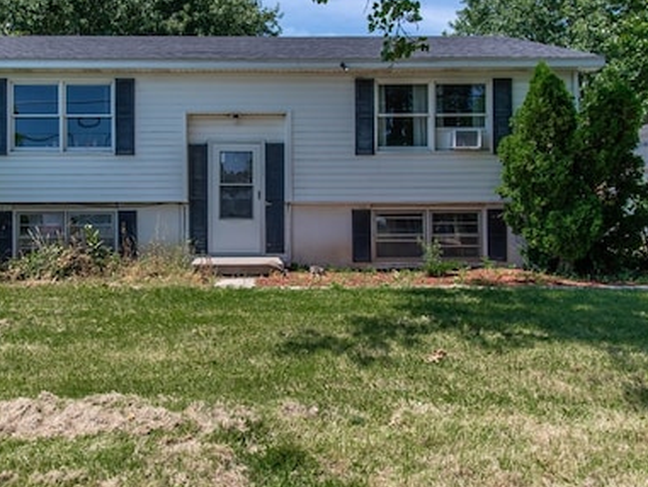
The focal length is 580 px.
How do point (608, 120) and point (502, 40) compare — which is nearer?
point (608, 120)

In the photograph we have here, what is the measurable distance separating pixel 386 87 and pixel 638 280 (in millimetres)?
4878

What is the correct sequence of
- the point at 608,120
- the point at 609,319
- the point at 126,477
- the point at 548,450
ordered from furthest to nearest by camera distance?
the point at 608,120 → the point at 609,319 → the point at 548,450 → the point at 126,477

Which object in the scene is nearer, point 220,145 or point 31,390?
point 31,390

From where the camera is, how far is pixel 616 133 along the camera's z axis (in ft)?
29.8

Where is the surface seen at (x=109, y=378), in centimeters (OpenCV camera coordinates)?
(-147, 93, 388)

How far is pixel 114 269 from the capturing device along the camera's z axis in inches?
347

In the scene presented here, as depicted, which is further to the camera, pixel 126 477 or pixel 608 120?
pixel 608 120

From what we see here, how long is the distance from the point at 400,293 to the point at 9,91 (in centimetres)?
729

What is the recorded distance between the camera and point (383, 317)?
19.5 feet

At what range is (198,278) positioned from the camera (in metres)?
8.42

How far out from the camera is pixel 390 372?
4.26 meters

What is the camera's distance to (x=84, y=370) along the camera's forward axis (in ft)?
13.3

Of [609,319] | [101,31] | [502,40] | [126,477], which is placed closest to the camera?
[126,477]

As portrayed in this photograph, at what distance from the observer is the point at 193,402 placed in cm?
348

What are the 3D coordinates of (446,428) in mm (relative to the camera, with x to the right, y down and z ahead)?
(638, 987, 3343)

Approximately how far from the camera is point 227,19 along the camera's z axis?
61.6 feet

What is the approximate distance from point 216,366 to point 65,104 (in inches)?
284

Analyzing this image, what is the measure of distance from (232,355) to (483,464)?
7.05ft

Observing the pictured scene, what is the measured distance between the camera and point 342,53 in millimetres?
10413

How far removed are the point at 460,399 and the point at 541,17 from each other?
22213 mm

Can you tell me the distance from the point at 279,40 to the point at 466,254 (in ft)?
19.0

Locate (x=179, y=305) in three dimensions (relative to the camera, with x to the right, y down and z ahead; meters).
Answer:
(-1.60, 0.69, 6.33)
